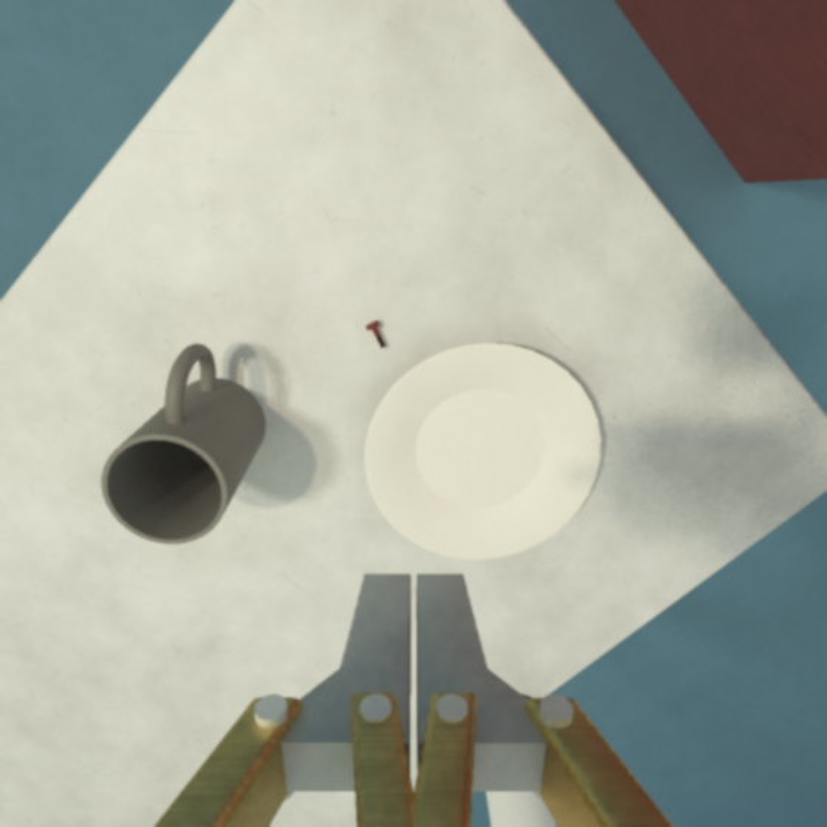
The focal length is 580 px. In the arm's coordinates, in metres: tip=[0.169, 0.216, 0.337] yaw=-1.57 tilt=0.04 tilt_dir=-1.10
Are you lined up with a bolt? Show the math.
Bolt: pixel (375, 333)
Spot straight below the gripper: (399, 318)
Gap right in the image ≈ -0.016 m
Gap up in the image ≈ -0.009 m
Image right, in the arm's axes = (cos(yaw), sin(yaw)) = (cos(-1.57), sin(-1.57)) = (0.001, -1.000)
Image up, in the arm's axes = (-sin(yaw), cos(yaw)) = (1.000, 0.001)
Move = gap right × image right + gap up × image up = -0.016 × (0.001, -1.000) + (-0.009) × (1.000, 0.001) = (-0.009, 0.016) m
Goal = tip + move = (0.169, 0.216) + (-0.009, 0.016) = (0.160, 0.232) m
Length of the move = √((-0.009)² + 0.016²) = 0.018 m
Lined up (within 0.02 m)? 0.018 < 0.02, so yes
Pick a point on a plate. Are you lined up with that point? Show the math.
Plate: pixel (482, 451)
Spot straight below the gripper: (399, 318)
Gap right in the image ≈ 0.061 m
Gap up in the image ≈ -0.097 m
Image right, in the arm's axes = (cos(yaw), sin(yaw)) = (cos(-1.57), sin(-1.57)) = (0.001, -1.000)
Image up, in the arm's axes = (-sin(yaw), cos(yaw)) = (1.000, 0.001)
Move = gap right × image right + gap up × image up = 0.061 × (0.001, -1.000) + (-0.097) × (1.000, 0.001) = (-0.097, -0.061) m
Goal = tip + move = (0.169, 0.216) + (-0.097, -0.061) = (0.072, 0.155) m
Length of the move = √((-0.097)² + (-0.061)²) = 0.115 m
Lined up (within 0.02 m)? 0.115 ≥ 0.02, so no
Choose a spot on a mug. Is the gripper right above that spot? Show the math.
Mug: pixel (172, 473)
Spot straight below the gripper: (399, 318)
Gap right in the image ≈ -0.152 m
Gap up in the image ≈ -0.096 m
Image right, in the arm's axes = (cos(yaw), sin(yaw)) = (cos(-1.57), sin(-1.57)) = (0.001, -1.000)
Image up, in the arm's axes = (-sin(yaw), cos(yaw)) = (1.000, 0.001)
Move = gap right × image right + gap up × image up = -0.152 × (0.001, -1.000) + (-0.096) × (1.000, 0.001) = (-0.096, 0.152) m
Goal = tip + move = (0.169, 0.216) + (-0.096, 0.152) = (0.073, 0.368) m
Length of the move = √((-0.096)² + 0.152²) = 0.180 m
Lined up (within 0.02 m)? 0.180 ≥ 0.02, so no
